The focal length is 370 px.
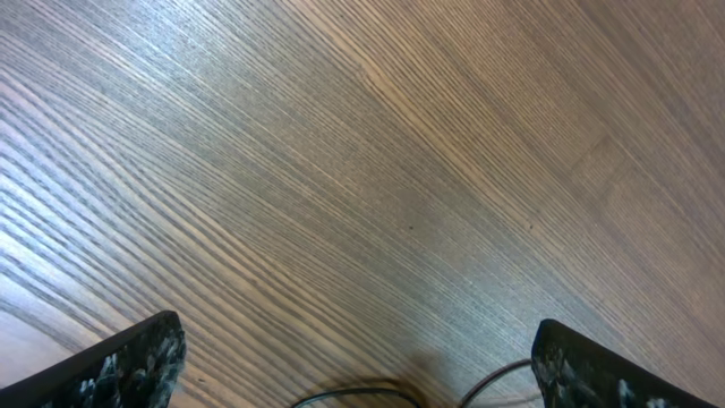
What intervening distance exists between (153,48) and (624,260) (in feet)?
1.193

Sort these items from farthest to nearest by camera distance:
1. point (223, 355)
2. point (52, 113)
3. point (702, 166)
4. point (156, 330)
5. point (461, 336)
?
point (702, 166) → point (461, 336) → point (223, 355) → point (52, 113) → point (156, 330)

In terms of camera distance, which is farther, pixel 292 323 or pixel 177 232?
pixel 292 323

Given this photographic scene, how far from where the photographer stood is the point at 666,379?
33.0 centimetres

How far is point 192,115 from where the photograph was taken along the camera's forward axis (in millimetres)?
207

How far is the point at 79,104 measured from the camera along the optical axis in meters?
0.194

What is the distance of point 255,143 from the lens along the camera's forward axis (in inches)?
8.55

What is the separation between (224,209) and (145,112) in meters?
0.068

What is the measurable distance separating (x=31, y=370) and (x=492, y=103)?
327mm

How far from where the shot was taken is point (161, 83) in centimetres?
20.1

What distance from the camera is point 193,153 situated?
0.211 metres

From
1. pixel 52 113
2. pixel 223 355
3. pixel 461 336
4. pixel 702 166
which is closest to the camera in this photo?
pixel 52 113

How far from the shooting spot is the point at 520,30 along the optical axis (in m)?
0.240

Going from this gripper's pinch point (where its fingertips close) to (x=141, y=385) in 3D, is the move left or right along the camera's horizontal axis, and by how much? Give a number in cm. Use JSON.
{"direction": "left", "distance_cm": 4.8}

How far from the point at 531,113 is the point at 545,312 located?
0.502 feet

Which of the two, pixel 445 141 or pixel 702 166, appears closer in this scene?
pixel 445 141

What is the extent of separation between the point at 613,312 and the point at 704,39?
22.0 cm

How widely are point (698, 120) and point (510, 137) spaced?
0.167m

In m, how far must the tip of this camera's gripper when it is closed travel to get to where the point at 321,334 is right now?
0.165

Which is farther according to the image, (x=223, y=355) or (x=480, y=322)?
(x=480, y=322)

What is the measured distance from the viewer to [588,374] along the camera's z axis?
0.241ft

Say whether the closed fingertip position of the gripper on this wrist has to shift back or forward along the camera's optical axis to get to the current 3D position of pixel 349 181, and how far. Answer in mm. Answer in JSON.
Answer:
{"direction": "forward", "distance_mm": 139}

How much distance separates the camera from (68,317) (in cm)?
21.2

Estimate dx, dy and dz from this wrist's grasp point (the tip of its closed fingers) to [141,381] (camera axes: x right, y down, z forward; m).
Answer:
(-0.048, 0.005, -0.016)

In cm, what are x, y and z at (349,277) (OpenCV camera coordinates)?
(-0.9, 4.8, 24.6)

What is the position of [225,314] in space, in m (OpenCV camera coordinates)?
(-0.087, 0.069, 0.232)

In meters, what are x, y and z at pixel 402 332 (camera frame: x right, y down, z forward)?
(0.028, 0.091, 0.262)
